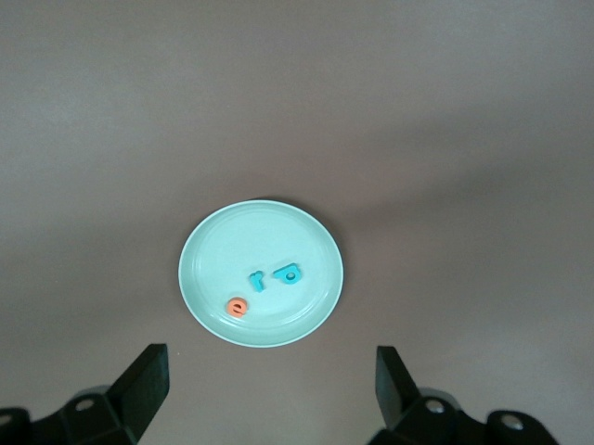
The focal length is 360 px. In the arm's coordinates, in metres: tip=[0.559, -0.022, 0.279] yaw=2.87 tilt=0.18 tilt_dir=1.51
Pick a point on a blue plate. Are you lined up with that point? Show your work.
Blue plate: pixel (264, 254)
Where the gripper would land: (278, 209)
Error right in the picture: about -0.019 m
Error up in the picture: about -0.060 m
Picture right, in the arm's axes = (cos(yaw), sin(yaw)) = (cos(2.87), sin(2.87)) = (-0.963, 0.268)
Picture up, in the arm's axes = (-sin(yaw), cos(yaw)) = (-0.268, -0.963)
Move = error right * picture right + error up * picture up = -0.019 * (-0.963, 0.268) + (-0.060) * (-0.268, -0.963) = (0.034, 0.053) m
Goal = tip + move = (0.559, -0.022) + (0.034, 0.053) = (0.593, 0.031) m
Length of the move = sqrt(0.034^2 + 0.053^2) = 0.063 m
Lined up (within 0.02 m)? 0.063 >= 0.02, so no
